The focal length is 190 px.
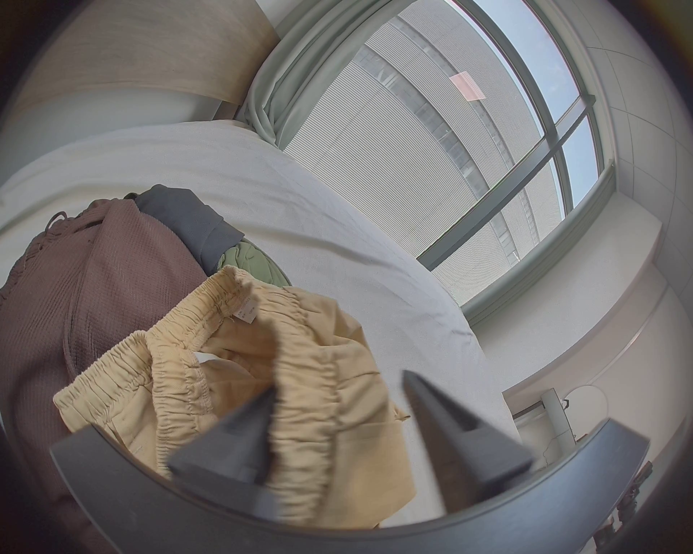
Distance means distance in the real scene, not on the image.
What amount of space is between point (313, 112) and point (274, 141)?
10.94 inches

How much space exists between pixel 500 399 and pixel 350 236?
1.08 m

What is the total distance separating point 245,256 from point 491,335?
2273mm

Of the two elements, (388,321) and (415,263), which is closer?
(388,321)

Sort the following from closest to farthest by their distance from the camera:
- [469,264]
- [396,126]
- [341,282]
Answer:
[341,282] < [396,126] < [469,264]

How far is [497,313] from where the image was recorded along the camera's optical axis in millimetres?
1633

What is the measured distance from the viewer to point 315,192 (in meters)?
0.71

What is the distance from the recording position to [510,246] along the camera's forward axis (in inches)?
52.61

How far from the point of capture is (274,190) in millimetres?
462

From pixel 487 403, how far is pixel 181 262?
94.5 centimetres

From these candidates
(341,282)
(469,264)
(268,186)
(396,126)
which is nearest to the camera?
(341,282)

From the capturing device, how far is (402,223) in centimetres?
128.1

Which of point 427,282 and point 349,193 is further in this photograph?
point 349,193

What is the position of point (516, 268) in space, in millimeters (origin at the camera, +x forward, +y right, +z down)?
(1373, 1594, -78)

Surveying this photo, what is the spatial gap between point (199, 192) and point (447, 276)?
167.5 cm

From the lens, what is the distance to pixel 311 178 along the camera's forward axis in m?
0.82

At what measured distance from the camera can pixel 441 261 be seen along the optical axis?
137.7 centimetres

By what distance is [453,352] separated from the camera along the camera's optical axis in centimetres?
59.9

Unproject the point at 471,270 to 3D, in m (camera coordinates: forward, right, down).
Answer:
(1.474, 1.120, -0.062)

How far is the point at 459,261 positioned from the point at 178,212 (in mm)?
1679

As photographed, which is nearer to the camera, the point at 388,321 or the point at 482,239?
the point at 388,321

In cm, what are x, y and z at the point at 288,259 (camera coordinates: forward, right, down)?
(32.8, -10.3, -3.1)

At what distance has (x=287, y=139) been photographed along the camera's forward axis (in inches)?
32.81
